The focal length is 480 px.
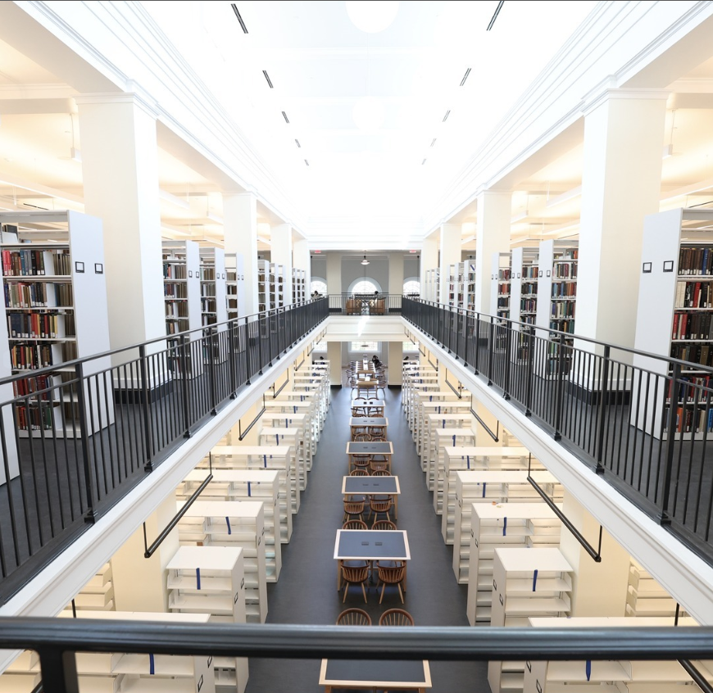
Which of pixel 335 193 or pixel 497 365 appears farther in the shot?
pixel 335 193

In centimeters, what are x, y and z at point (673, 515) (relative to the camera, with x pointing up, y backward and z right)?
(-96, -273, 181)

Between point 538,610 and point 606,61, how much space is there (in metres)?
5.84

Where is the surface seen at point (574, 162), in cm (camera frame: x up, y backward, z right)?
(340, -884, 402)

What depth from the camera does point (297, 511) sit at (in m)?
9.25

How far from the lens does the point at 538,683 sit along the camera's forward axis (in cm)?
434

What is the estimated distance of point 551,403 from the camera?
5.06 m

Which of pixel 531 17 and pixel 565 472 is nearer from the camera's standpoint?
pixel 565 472

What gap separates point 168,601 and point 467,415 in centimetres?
658

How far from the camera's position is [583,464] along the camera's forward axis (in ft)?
12.3

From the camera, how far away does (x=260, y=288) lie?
11836 millimetres

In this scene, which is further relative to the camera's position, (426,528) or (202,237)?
(202,237)

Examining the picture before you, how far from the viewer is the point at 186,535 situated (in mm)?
6172

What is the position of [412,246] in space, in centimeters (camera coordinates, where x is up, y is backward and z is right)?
(395, -1881, 221)

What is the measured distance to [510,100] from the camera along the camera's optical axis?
26.4ft

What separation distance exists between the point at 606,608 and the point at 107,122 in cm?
737

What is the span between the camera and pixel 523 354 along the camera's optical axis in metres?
7.95

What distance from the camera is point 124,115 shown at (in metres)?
4.97

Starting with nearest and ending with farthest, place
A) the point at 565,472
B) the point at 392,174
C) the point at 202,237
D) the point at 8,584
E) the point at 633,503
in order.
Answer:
the point at 8,584 → the point at 633,503 → the point at 565,472 → the point at 392,174 → the point at 202,237

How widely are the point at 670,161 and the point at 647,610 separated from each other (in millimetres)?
7652

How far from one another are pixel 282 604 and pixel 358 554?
4.16 ft

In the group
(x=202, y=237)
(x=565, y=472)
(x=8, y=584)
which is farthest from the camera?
(x=202, y=237)

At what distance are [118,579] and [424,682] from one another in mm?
3288
